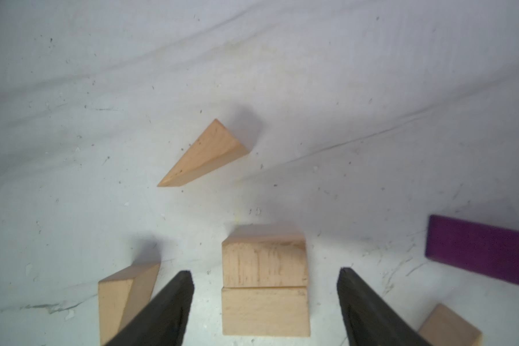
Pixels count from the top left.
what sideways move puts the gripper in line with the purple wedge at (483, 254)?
Maybe 138 millimetres right.
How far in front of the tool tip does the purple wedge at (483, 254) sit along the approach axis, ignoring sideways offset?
That'd be 26 millimetres.
